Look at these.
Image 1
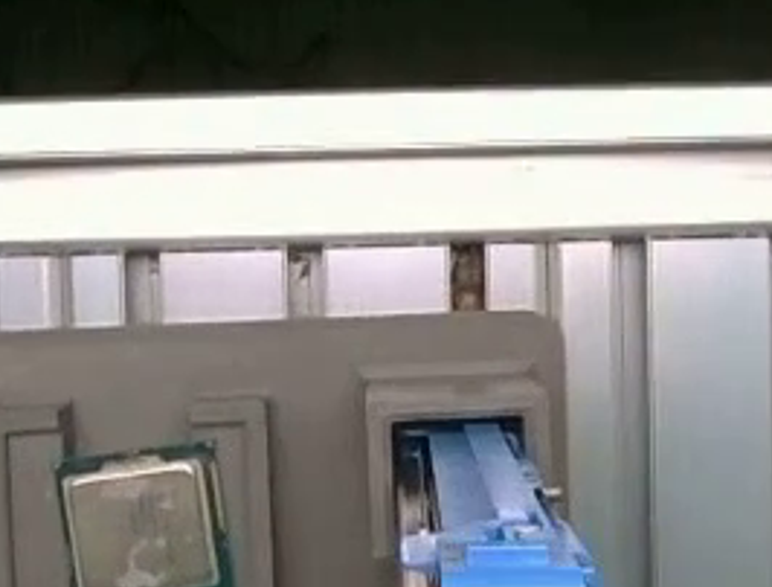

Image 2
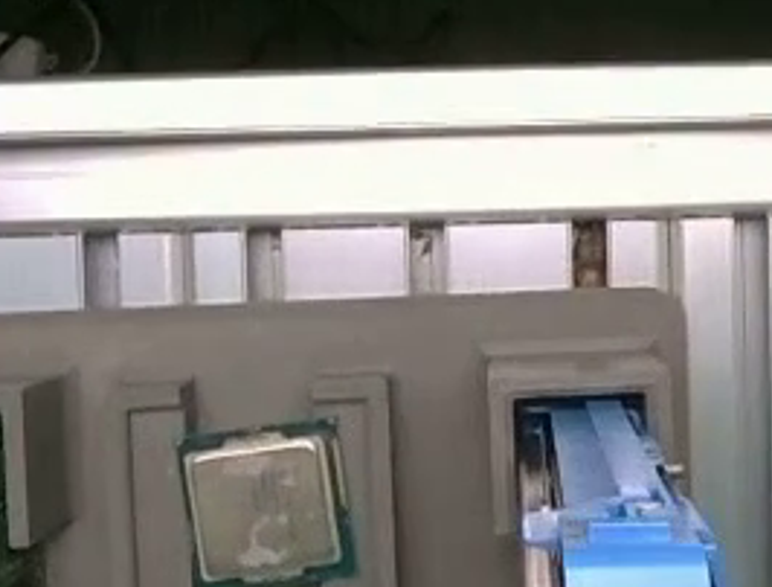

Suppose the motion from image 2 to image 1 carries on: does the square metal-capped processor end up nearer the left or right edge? left
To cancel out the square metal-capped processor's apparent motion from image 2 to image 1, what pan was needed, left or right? left
